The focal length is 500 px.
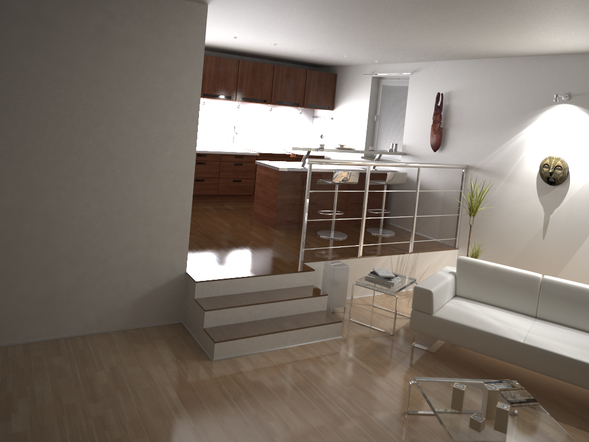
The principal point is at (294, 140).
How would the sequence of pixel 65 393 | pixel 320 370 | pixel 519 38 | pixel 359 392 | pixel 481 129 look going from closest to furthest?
1. pixel 65 393
2. pixel 359 392
3. pixel 320 370
4. pixel 519 38
5. pixel 481 129

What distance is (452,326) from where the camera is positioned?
4095mm

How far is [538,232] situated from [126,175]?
4.22 meters

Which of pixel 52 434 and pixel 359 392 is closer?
pixel 52 434

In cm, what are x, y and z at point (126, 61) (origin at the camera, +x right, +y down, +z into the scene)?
(-135, -63, 405)

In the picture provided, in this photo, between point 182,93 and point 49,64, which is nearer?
point 49,64

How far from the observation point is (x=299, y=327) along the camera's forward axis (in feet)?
14.0

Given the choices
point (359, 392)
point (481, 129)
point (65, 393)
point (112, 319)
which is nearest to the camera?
point (65, 393)

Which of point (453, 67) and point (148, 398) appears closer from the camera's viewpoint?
point (148, 398)

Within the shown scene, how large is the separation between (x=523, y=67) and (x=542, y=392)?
333 cm

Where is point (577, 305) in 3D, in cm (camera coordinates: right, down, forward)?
(233, 136, 414)

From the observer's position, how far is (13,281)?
3785 mm

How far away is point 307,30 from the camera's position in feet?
17.1

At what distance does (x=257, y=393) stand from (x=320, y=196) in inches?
135

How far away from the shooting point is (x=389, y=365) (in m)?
4.04

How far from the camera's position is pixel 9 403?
10.2 feet

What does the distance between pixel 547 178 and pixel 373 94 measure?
3223mm

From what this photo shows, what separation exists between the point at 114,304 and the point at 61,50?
209 centimetres

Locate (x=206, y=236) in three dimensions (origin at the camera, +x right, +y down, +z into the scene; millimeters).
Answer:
(-1003, 1095, 5720)

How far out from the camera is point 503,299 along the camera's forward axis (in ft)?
14.6

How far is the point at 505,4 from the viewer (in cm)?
340

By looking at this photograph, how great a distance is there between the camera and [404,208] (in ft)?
23.4

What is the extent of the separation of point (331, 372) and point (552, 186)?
308 cm
